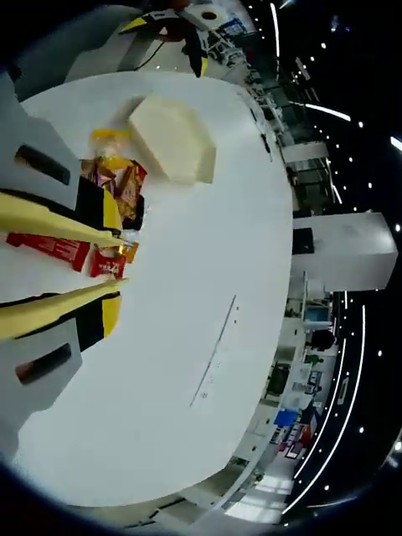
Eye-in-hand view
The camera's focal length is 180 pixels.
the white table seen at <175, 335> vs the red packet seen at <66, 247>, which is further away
the white table
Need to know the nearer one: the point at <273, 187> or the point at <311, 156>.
the point at <273, 187>
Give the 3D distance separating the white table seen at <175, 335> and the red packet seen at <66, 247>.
around 0.210 m
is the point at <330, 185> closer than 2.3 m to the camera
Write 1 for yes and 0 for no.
0
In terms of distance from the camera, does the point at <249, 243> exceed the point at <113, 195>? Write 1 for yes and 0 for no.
1
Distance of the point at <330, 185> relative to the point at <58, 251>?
around 6.566 m
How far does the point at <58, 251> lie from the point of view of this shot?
around 0.135 m
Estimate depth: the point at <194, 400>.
around 0.296 m
